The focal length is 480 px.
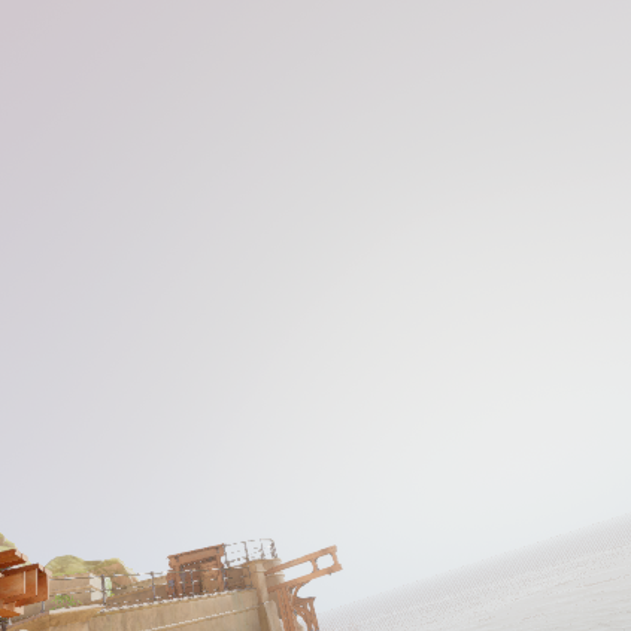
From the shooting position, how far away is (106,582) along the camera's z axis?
73.4 feet

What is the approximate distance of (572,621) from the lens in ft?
128

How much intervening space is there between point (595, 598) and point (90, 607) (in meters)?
54.2

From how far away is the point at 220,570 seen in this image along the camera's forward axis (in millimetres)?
19946

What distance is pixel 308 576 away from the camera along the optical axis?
20.3m

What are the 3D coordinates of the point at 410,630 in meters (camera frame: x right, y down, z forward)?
(15.82, 51.99, 74.47)

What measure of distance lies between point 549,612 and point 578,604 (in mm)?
3017

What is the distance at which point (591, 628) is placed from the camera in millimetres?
33935

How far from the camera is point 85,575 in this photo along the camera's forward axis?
19.9 m

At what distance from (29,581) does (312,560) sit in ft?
61.5

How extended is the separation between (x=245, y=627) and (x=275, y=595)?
10.5ft

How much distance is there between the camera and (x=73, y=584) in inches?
763

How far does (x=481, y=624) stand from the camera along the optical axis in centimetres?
5524

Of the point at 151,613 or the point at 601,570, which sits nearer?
the point at 151,613

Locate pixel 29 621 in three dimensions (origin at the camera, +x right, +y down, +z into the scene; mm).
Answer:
(-6151, 6675, 10158)

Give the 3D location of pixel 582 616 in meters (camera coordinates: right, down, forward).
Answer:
(23.60, 26.77, 39.55)

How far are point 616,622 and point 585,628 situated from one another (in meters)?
2.49

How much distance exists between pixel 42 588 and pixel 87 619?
863cm

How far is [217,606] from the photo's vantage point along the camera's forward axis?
16.9 metres
